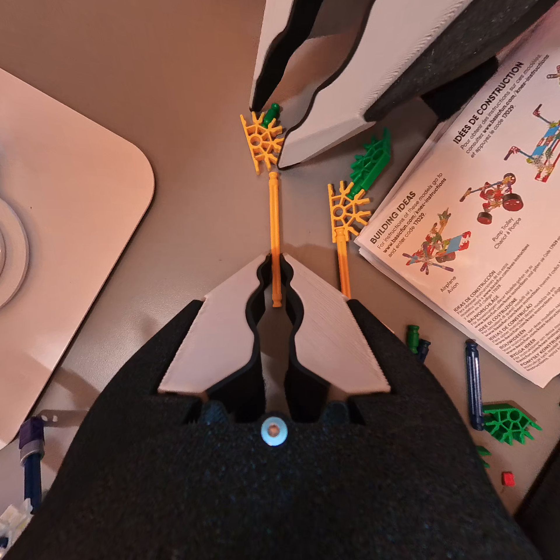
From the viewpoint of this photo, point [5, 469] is 153 mm away.
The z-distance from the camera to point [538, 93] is 142 mm.
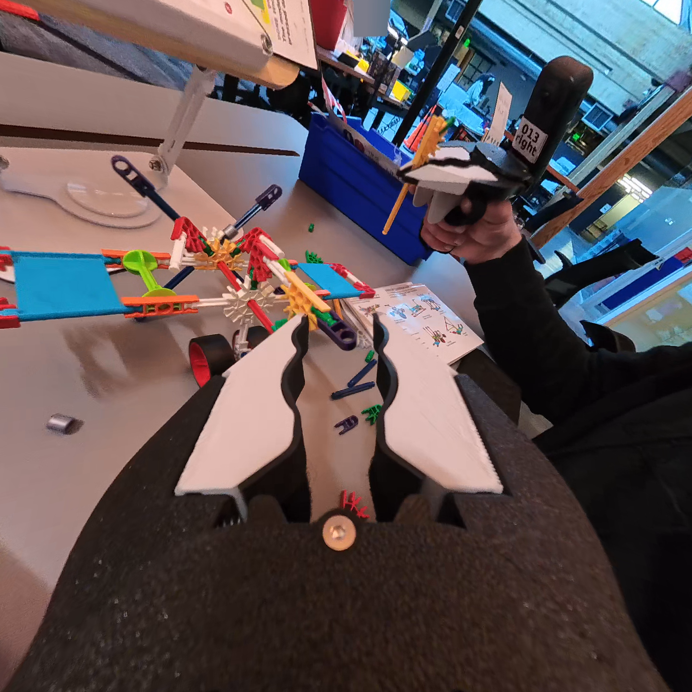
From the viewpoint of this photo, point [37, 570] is 139 mm away.
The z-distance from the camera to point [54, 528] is 150 mm.
